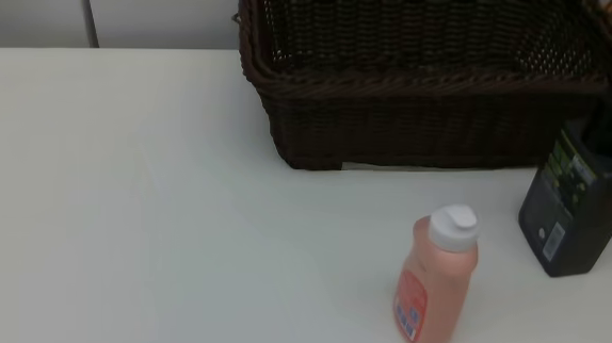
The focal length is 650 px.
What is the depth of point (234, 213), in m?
0.524
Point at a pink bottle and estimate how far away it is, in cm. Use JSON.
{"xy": [436, 279], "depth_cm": 38.8}
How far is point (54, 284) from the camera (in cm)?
47.4
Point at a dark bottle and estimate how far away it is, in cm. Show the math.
Pixel: (569, 208)
Endpoints: (565, 123), (565, 275)
Size in the image = 275 - 123 = 152 px
True size: about 11.1 cm
Distance from the camera = focal length * true size / size in the image = 650 * 11.1 / 152 = 47.5 cm
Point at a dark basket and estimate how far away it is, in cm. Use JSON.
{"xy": [409, 96], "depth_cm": 47.1}
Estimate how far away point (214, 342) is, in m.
0.443
